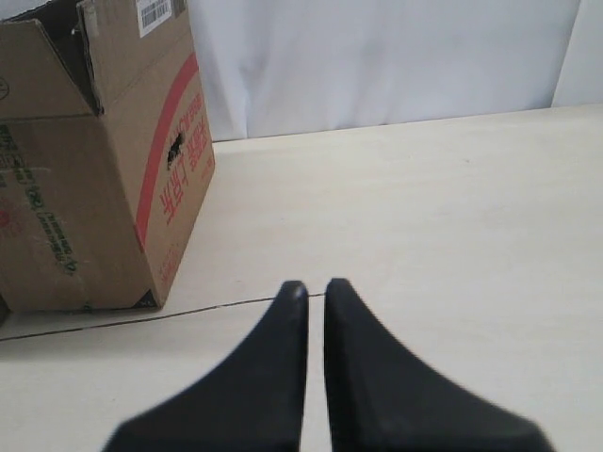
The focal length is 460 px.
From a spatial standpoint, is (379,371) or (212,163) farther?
(212,163)

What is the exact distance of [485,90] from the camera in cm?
67.1

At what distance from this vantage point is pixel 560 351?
13.01 inches

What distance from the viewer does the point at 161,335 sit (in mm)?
376

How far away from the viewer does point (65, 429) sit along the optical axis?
31.2 centimetres

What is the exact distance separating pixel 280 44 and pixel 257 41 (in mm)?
30

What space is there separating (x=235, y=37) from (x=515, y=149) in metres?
0.39

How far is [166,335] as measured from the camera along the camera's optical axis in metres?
0.38

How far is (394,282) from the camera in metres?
0.40

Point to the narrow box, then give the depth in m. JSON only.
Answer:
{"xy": [85, 207], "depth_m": 0.343}

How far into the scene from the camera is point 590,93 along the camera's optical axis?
67.8cm

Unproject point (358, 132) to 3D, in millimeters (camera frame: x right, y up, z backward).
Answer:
(85, 109, -676)

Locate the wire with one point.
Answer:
(212, 308)

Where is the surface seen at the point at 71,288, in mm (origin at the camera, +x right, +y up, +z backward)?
(-190, -68, -388)

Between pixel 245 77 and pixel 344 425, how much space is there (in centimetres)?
60.6

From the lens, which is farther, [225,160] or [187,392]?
[225,160]

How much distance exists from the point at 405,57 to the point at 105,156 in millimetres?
456

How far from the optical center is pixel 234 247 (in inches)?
18.44

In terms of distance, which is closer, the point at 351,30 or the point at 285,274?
the point at 285,274
